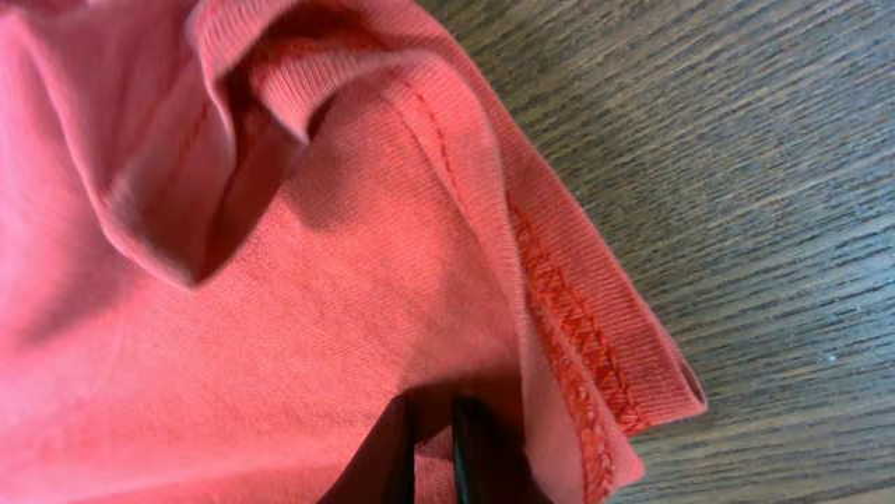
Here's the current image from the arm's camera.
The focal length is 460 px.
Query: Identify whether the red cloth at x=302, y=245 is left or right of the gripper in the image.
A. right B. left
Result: B.
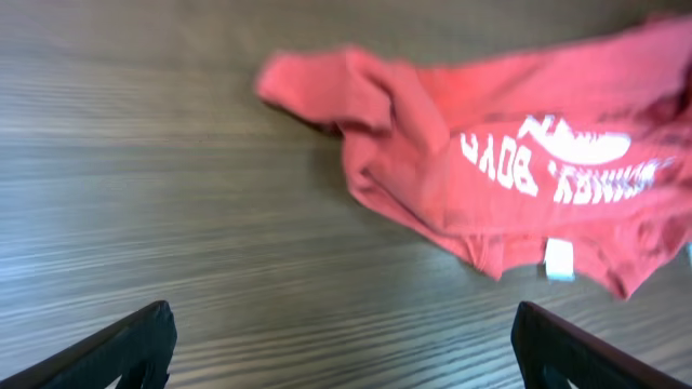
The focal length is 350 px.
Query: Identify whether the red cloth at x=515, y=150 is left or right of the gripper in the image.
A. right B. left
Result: A.
